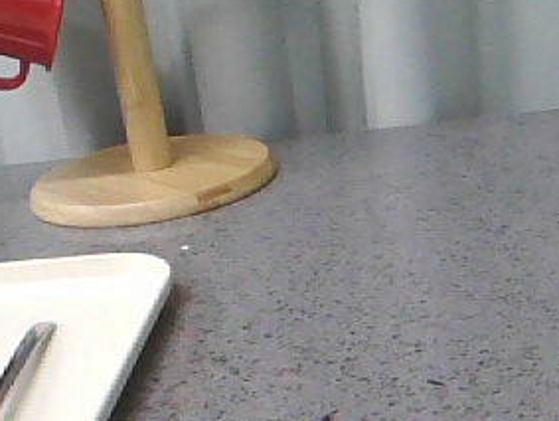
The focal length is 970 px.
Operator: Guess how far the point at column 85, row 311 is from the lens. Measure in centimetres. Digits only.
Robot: 43.1
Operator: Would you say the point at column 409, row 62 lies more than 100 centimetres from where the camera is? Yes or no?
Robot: No.
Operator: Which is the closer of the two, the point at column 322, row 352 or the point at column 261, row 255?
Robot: point at column 322, row 352
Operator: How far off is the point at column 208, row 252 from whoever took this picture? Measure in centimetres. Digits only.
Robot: 48.7
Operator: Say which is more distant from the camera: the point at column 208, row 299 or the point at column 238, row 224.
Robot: point at column 238, row 224
